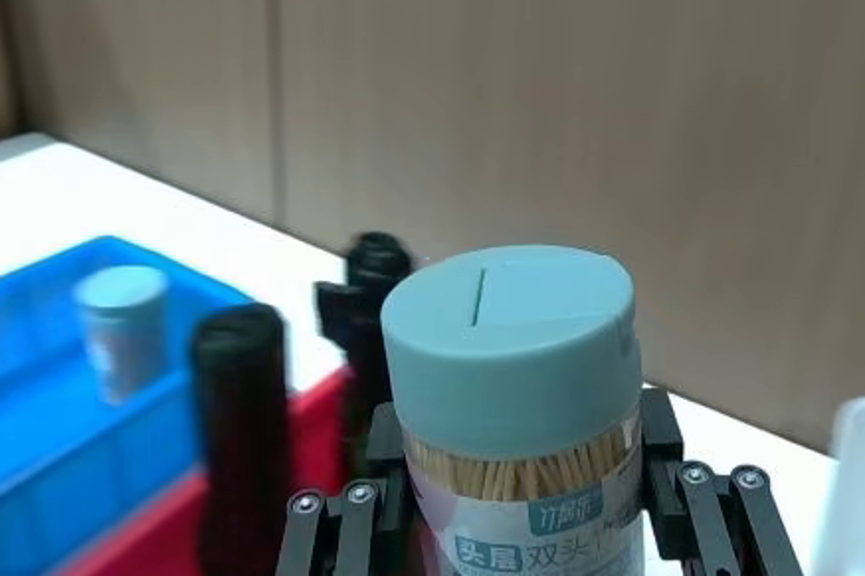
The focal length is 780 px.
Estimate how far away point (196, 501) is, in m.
0.363
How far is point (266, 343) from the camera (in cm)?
31.8
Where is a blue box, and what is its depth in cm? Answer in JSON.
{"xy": [22, 402], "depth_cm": 50.2}
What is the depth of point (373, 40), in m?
0.607
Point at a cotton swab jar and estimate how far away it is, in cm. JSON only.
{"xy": [511, 339], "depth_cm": 12.2}
